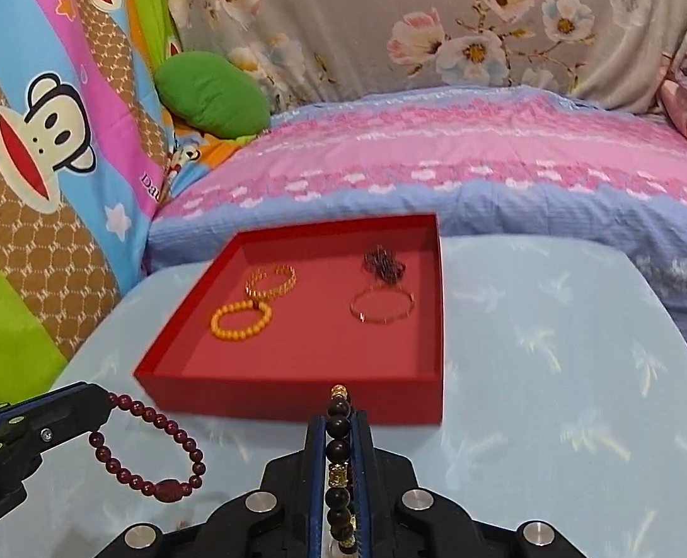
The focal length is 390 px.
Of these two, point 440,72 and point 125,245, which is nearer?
point 125,245

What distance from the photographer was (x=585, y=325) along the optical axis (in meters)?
0.29

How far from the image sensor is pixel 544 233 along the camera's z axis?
45.3cm

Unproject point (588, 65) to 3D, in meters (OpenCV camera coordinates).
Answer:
(0.742, -0.687, 0.893)

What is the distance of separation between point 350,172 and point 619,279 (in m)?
0.43

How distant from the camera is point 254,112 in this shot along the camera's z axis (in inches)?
39.03

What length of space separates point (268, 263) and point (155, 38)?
0.86 meters

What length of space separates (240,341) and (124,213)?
0.34 metres

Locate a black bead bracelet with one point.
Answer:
(340, 473)

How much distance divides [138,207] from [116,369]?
32.2 cm

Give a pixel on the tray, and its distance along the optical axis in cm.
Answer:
[287,395], 25.0 cm

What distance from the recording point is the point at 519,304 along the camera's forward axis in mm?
334

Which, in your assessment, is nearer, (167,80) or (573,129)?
(573,129)

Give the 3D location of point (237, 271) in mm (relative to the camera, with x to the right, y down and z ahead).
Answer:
(-127, -10, 462)

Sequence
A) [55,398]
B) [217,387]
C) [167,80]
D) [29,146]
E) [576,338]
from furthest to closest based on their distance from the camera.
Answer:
1. [167,80]
2. [29,146]
3. [576,338]
4. [217,387]
5. [55,398]

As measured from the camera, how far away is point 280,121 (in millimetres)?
1111

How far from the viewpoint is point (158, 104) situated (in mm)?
772

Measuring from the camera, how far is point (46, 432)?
0.10 m

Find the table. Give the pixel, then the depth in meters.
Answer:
(558,410), 0.234 meters

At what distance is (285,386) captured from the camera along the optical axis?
24.5 cm
